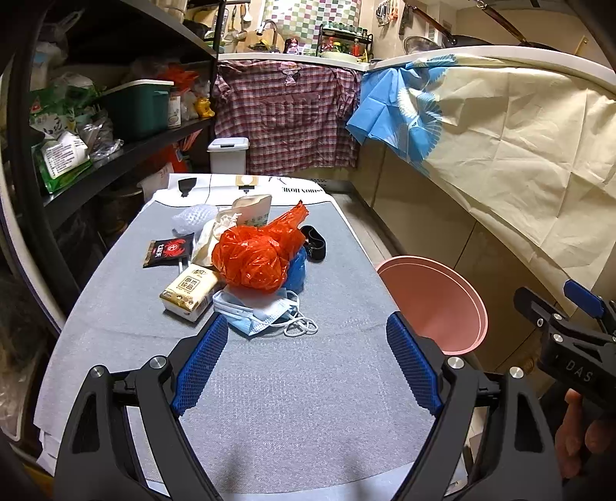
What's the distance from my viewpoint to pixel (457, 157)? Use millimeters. 472
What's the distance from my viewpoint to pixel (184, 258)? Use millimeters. 344
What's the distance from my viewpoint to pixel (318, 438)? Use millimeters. 165
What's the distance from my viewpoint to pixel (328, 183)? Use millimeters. 1451
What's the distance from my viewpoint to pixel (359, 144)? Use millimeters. 1220
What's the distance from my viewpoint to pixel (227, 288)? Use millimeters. 275
